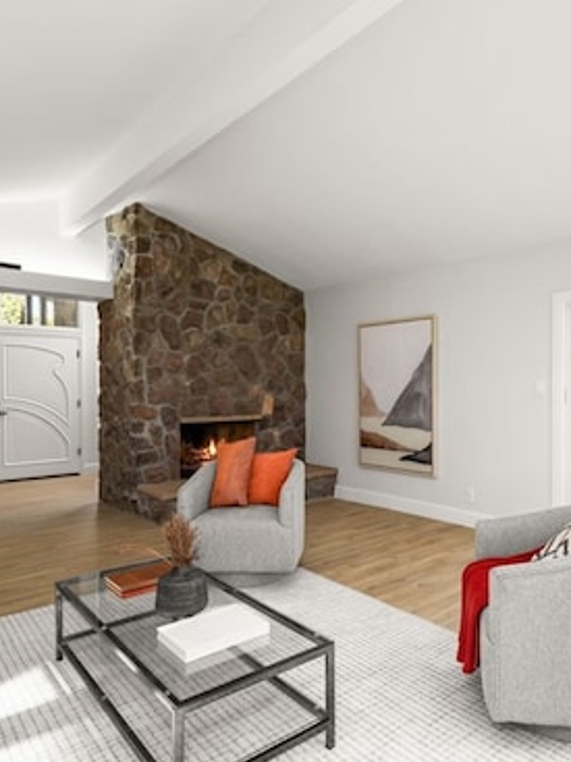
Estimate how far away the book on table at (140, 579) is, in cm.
252.3
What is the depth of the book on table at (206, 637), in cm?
195.2
